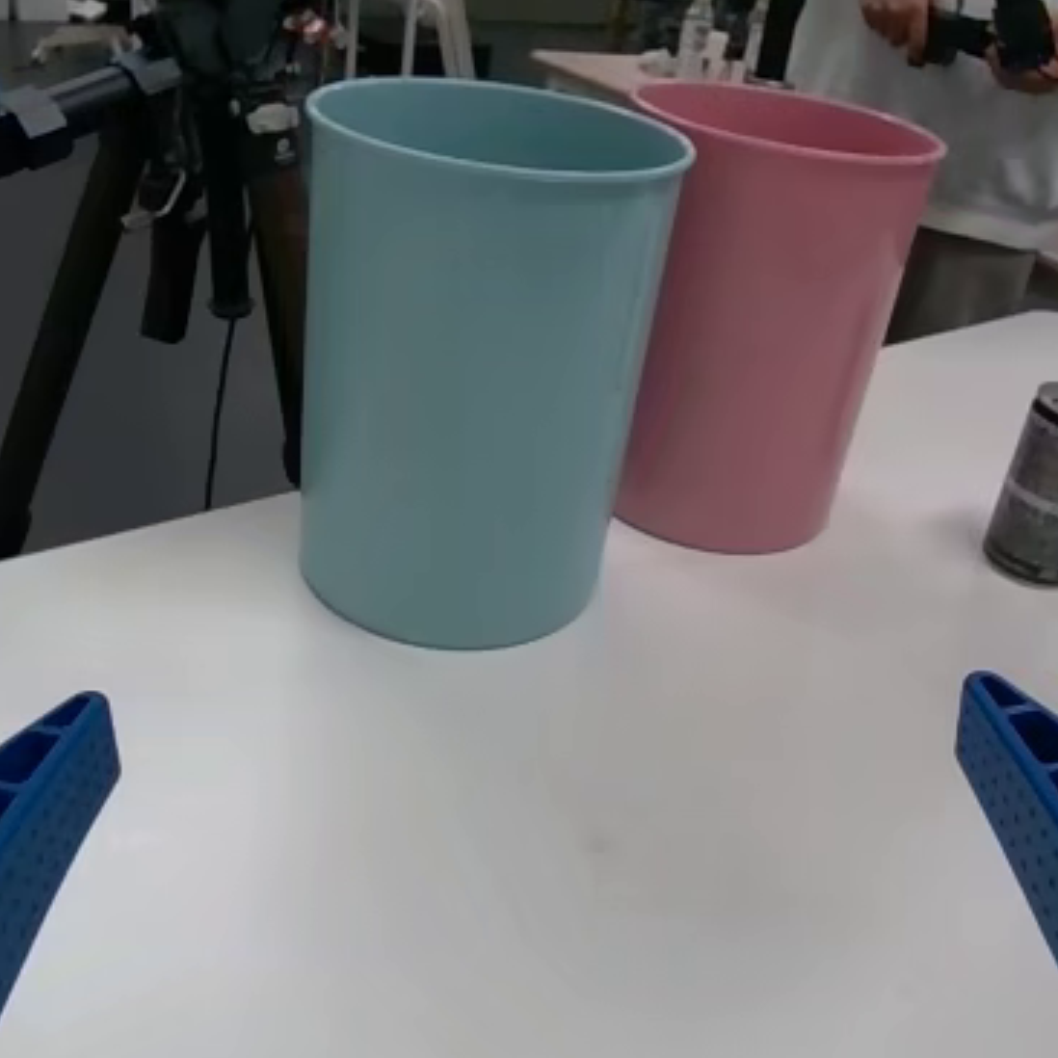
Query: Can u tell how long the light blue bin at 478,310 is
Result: Around 246 millimetres, longest side.
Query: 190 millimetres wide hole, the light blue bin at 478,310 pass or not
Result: yes
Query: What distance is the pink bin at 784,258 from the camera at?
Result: 500 millimetres from the camera.
